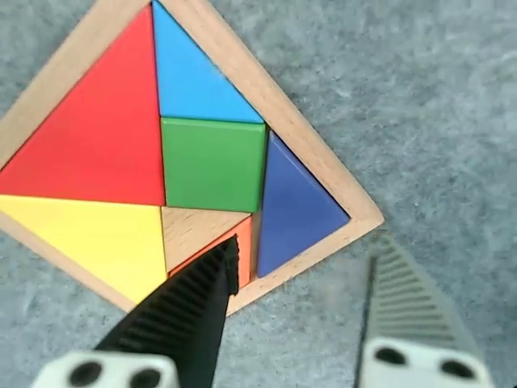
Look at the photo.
Question: Which of the tan triangle at column 191, row 229 or the light blue triangle at column 195, row 90 is the shorter distance from the camera?
Answer: The light blue triangle.

